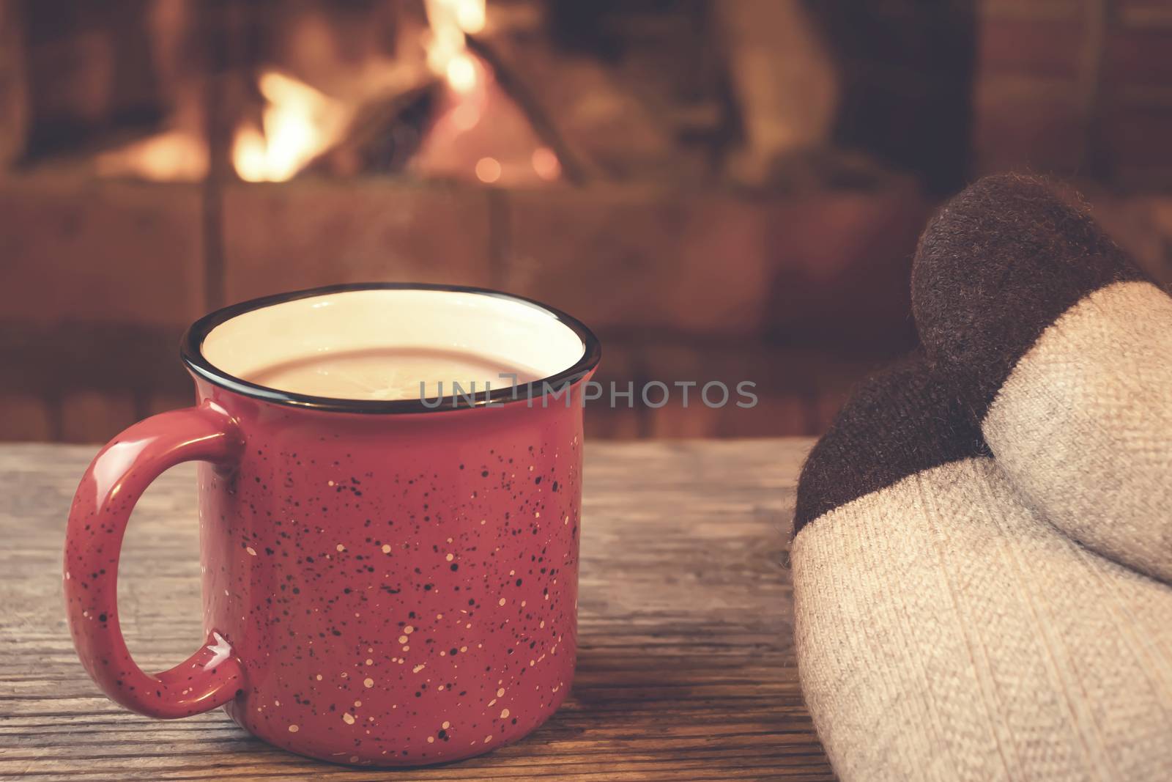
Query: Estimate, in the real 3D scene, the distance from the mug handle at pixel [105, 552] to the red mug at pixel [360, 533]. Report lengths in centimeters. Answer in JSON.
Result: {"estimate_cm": 5.2}
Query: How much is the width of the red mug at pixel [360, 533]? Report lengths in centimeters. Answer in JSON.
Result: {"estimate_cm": 11.6}
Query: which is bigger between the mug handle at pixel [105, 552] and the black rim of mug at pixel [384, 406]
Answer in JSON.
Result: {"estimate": "black rim of mug"}
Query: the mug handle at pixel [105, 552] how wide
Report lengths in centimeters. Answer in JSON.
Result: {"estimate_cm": 3.7}
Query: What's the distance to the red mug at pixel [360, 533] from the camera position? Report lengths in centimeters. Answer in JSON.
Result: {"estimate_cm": 35.7}
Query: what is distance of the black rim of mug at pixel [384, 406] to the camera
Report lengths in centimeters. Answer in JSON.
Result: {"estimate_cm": 34.6}
